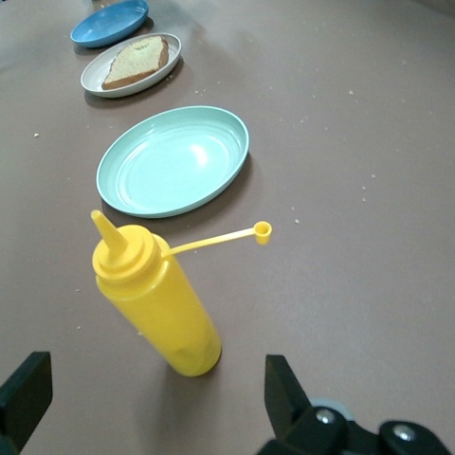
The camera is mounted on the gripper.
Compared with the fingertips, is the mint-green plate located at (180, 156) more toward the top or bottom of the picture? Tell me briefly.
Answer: The mint-green plate located at (180, 156) is closer to the top edge than the fingertips.
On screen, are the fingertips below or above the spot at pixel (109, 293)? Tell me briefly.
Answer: The fingertips appear below the spot at pixel (109, 293) in the camera image.
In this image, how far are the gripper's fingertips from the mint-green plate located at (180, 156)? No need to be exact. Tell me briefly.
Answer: About 14 inches from the mint-green plate.
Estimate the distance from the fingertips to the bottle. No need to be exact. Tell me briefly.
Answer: approx 2 inches
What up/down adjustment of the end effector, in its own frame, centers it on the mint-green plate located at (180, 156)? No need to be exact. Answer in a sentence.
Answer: Move 5 inches up.
